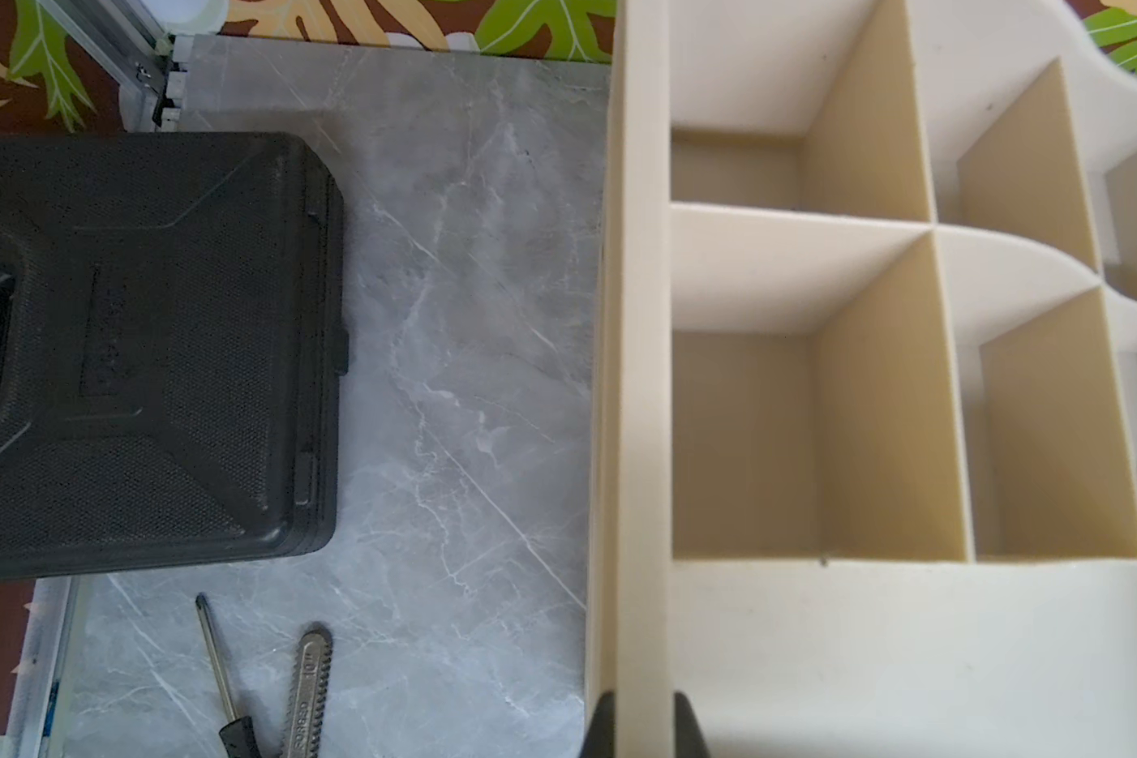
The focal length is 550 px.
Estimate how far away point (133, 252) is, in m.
0.298
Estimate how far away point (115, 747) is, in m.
0.304
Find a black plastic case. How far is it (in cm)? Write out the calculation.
Position in the image: (136, 442)
Opposite edges: (107, 137), (117, 570)
Span in the image = √((117 - 107)² + (570 - 137)²) = 433 px
Real span ≈ 22.6 cm
Distance from the camera = focal length × real span / span in the image = 550 × 22.6 / 433 = 28.7 cm
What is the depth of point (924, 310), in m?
0.127
